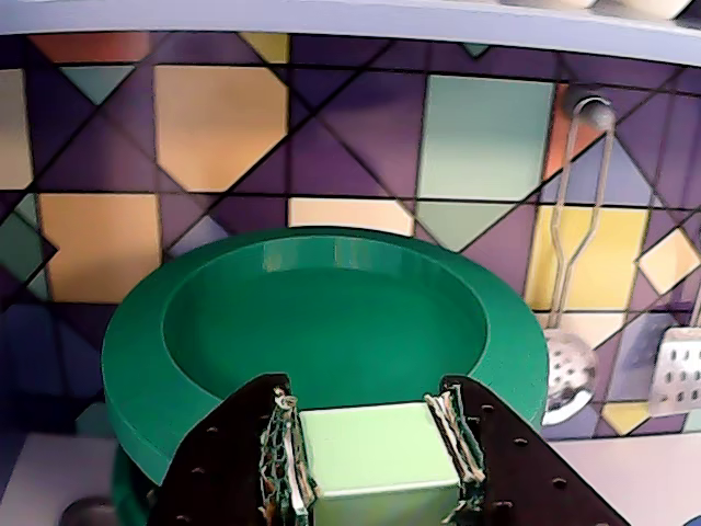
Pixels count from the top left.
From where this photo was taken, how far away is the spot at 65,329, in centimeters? 34.0cm.
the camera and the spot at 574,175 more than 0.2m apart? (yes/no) Yes.
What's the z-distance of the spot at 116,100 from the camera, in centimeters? 30.1cm.
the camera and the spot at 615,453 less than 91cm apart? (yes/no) Yes.
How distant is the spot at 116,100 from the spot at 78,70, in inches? 0.8in.
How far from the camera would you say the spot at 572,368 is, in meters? 0.358m.
